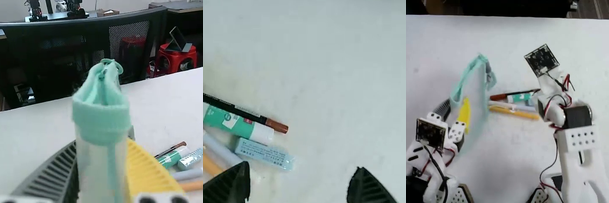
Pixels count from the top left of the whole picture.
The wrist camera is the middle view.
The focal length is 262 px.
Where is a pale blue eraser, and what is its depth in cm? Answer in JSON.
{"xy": [263, 153], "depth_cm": 26.4}
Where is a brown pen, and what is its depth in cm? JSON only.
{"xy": [214, 101], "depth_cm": 25.7}
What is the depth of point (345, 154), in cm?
29.2
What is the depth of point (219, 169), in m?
0.252
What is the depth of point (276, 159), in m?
0.267
